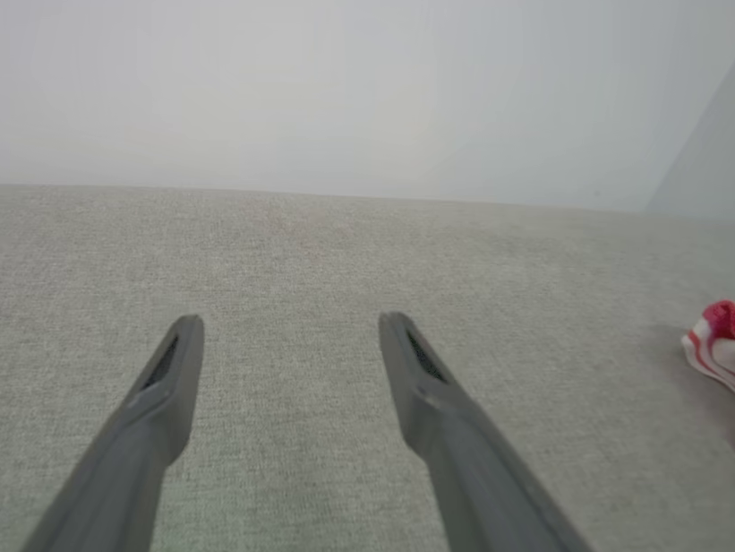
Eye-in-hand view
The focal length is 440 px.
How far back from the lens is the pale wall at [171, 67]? Close to 0.424 meters.
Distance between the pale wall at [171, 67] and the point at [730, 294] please About 0.513 meters apart.
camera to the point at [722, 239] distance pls 0.451 meters or so.
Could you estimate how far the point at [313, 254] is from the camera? Maybe 0.278 meters.
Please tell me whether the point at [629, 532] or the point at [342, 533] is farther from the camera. Probably the point at [629, 532].
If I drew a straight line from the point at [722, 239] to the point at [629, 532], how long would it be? About 0.381 meters, straight-line.
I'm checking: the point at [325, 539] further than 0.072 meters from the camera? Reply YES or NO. YES
